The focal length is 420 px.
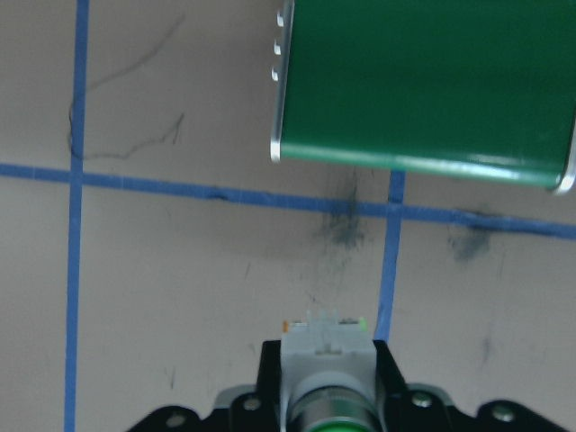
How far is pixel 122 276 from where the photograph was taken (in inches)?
12.69

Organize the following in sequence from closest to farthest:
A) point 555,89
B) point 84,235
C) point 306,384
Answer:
point 306,384, point 555,89, point 84,235

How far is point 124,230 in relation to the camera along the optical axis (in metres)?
0.318

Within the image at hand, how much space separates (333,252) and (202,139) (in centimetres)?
12.6

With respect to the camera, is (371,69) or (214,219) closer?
(371,69)

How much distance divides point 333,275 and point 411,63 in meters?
0.155

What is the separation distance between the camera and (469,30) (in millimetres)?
213

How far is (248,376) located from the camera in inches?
12.60

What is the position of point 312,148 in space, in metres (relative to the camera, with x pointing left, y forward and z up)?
(-0.011, 0.230, 0.036)

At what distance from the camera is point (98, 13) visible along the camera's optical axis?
0.303 meters

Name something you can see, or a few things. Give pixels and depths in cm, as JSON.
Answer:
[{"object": "button", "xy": [335, 412], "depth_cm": 12.0}]

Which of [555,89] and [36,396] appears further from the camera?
[36,396]

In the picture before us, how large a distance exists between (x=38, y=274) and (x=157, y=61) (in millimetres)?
191

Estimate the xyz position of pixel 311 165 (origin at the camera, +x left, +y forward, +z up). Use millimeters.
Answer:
(-13, 299, 35)

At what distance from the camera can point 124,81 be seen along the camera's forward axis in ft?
1.006

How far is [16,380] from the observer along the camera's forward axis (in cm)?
34.2

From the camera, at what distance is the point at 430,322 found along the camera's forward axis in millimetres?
302

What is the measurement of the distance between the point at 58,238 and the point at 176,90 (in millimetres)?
149
